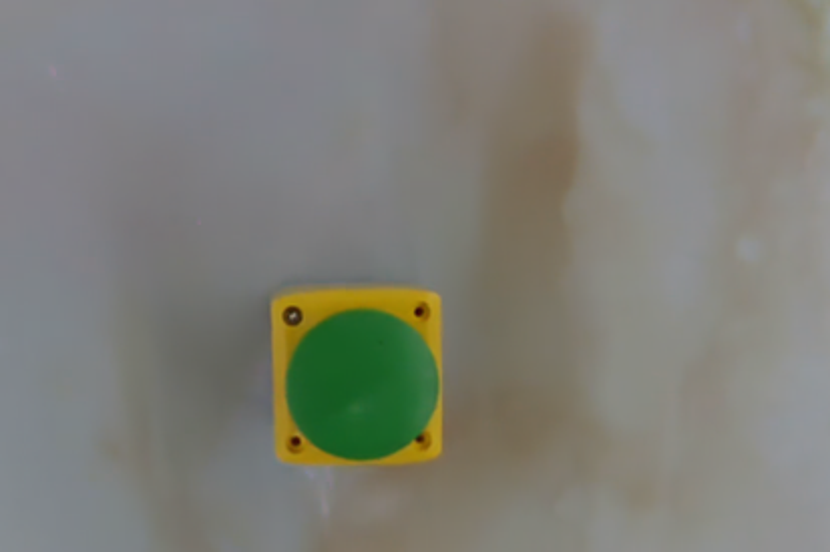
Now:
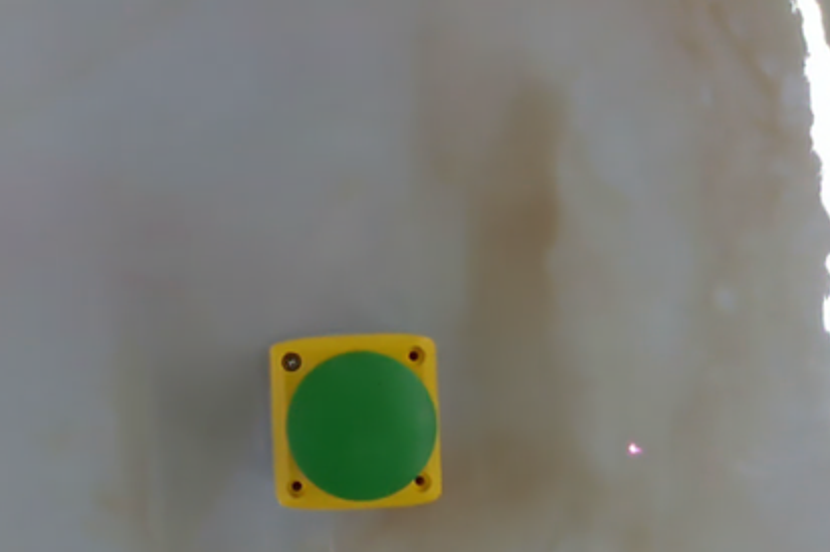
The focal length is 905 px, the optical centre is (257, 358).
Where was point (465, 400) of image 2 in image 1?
[472, 351]
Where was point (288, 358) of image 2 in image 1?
[289, 312]
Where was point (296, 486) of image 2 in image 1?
[295, 442]
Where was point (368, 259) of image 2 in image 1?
[377, 205]
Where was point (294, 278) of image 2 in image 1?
[299, 222]
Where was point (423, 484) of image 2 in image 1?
[423, 443]
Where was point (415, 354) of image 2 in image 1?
[420, 310]
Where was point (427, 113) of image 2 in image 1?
[444, 48]
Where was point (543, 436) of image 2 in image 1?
[551, 390]
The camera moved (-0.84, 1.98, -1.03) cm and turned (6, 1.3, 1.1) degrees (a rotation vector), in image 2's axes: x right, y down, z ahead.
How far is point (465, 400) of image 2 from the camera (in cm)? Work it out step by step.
Match in image 1: (472, 351)
Lens distortion: small
Without the rotation = (472, 351) rotated by (-6, -1.3, -1.1) degrees = (452, 442)
Parallax in y = 442 - 400 = 42 px
Pixels from centre = 442 - 358 = 84 px
Depth = (focal length * move down - pixels from centre * move ahead) / parallax = (905 * 1.98 - 84 * (-1.03)) / 42 = (1791.9 - (-86.52)) / 42 = 1878.42 / 42 = 44.7 cm
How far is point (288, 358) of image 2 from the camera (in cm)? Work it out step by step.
Match in image 1: (289, 312)
Lens distortion: small
Without the rotation = (289, 312) rotated by (-6, -1.3, -1.1) degrees = (268, 406)
Parallax in y = 406 - 358 = 48 px
Pixels from centre = 406 - 358 = 48 px
Depth = (focal length * move down - pixels from centre * move ahead) / parallax = (905 * 1.98 - 48 * (-1.03)) / 48 = (1791.9 - (-49.44)) / 48 = 1841.34 / 48 = 38.4 cm
